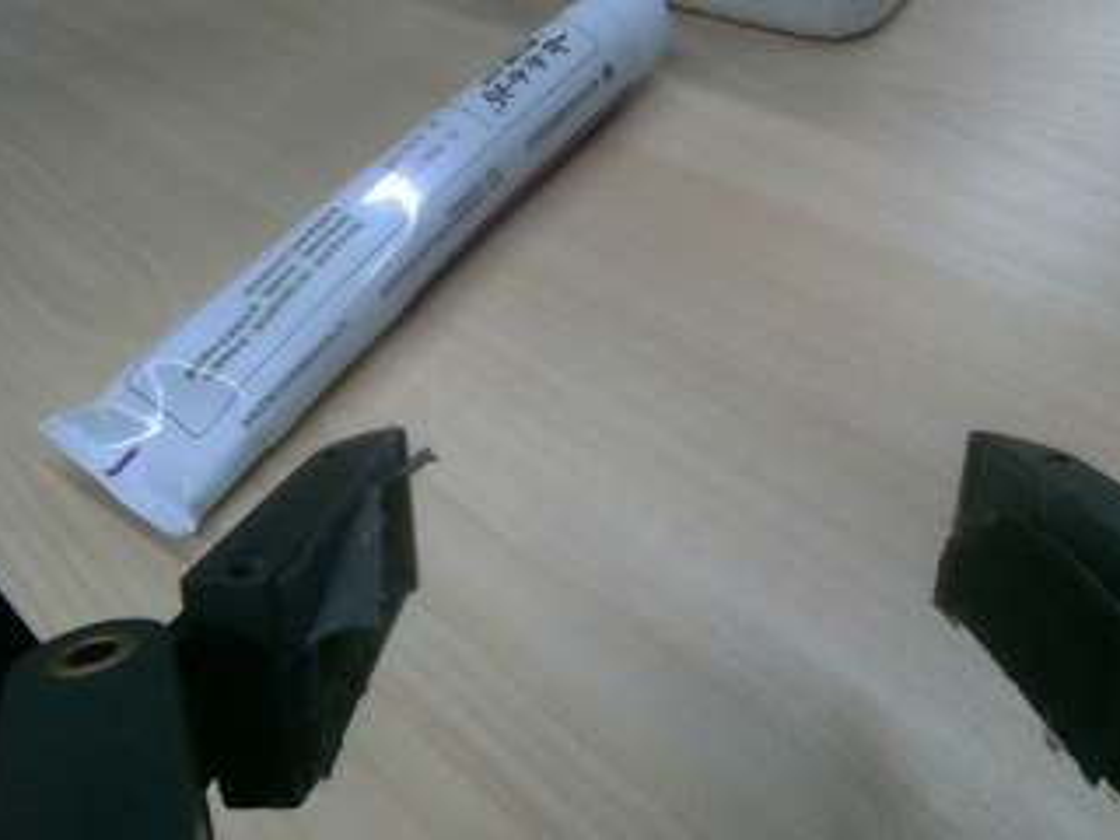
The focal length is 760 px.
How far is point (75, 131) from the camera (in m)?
0.260
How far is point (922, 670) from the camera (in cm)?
13.4
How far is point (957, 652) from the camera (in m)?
0.135
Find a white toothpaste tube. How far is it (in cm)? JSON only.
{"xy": [201, 404], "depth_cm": 16.5}
